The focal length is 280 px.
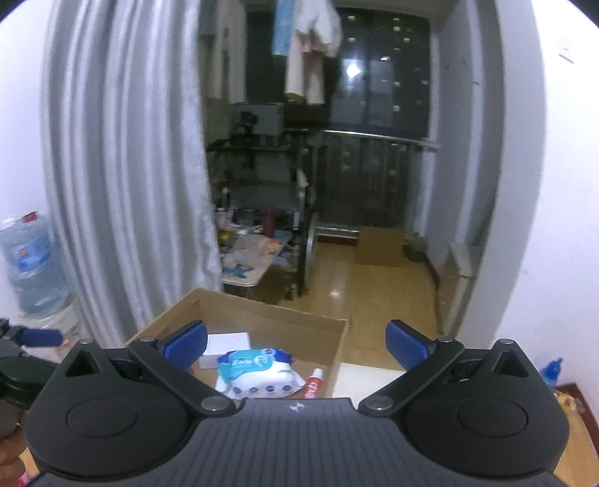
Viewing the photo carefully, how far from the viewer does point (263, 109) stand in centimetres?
114.9

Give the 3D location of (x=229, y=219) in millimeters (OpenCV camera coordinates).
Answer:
(-361, -176, 1408)

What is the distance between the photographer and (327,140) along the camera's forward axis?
2.23 metres

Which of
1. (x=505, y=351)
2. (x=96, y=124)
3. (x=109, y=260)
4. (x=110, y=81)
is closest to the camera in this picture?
(x=505, y=351)

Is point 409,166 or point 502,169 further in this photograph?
point 409,166

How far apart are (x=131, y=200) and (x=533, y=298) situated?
1225 mm

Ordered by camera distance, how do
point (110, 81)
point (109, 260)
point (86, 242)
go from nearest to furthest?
point (110, 81)
point (86, 242)
point (109, 260)

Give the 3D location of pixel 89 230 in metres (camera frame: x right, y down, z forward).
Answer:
(-0.587, -0.064, 0.618)

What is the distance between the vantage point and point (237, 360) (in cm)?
39.0

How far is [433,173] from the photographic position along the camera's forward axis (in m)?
2.08

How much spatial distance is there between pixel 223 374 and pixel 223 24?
1.87m

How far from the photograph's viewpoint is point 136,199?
0.64 meters

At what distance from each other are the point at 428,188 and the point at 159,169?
214.1 cm

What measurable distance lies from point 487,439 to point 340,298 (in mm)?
1709

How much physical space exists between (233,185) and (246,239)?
1.800 ft

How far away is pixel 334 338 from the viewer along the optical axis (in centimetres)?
44.3

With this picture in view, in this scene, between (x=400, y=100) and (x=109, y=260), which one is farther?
(x=400, y=100)

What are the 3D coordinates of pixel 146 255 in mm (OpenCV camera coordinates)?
(-432, 4, 708)

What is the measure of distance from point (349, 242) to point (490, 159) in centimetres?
143.3

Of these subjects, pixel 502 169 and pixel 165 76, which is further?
pixel 502 169

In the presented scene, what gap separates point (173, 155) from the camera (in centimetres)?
66.8

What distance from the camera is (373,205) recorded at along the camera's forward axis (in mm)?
2359

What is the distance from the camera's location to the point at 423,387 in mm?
61
